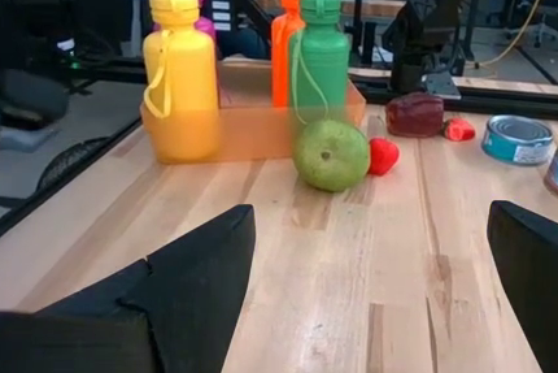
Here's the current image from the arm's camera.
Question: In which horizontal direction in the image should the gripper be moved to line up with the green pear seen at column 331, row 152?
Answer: left

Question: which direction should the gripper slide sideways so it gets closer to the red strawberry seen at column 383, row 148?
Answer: right

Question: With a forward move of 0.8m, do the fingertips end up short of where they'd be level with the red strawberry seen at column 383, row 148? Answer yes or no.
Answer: No.

